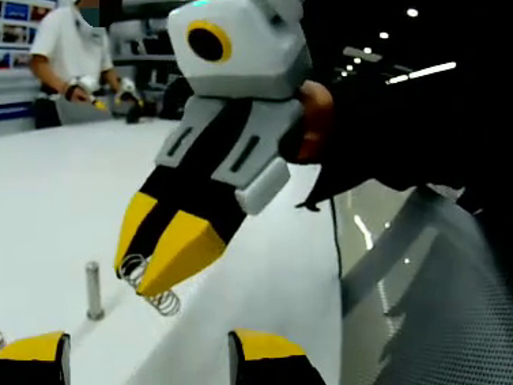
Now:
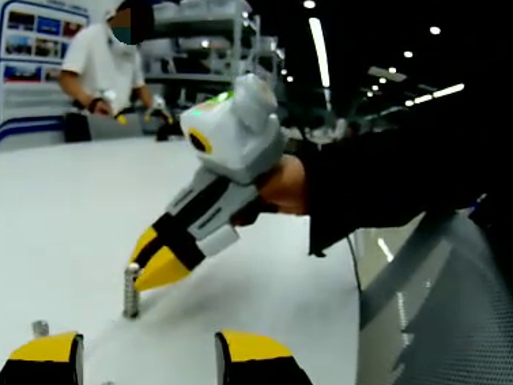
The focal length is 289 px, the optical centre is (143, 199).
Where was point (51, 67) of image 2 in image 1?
[19, 53]
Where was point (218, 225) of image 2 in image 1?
moved
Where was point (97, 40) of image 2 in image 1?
[65, 23]
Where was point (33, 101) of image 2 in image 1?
[1, 88]
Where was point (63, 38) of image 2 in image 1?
[31, 23]
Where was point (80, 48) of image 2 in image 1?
[49, 32]
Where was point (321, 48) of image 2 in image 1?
hidden
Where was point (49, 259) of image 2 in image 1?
[16, 253]
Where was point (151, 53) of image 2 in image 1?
[121, 35]
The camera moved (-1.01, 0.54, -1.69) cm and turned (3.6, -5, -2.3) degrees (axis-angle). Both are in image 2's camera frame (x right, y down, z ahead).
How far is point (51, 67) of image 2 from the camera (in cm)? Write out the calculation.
Same point in image 1: (19, 53)
Lens distortion: too large to triangulate
Depth ≈ 236.1 cm
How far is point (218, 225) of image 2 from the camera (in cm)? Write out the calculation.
Same point in image 1: it moved, so can't triangulate
Depth ≈ 22.1 cm
